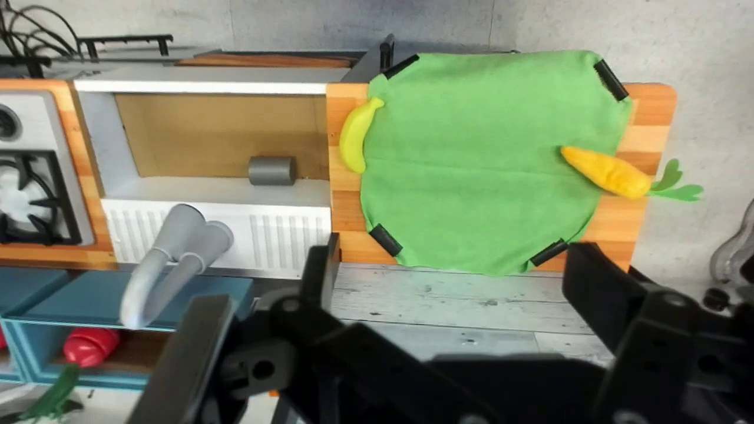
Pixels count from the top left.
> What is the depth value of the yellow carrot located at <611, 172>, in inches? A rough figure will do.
19 in
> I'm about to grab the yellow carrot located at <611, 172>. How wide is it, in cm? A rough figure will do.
4 cm
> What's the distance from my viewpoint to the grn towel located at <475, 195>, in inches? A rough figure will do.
21 in
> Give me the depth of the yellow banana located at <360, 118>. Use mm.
483 mm
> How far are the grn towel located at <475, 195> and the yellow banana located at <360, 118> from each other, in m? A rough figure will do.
0.17 m
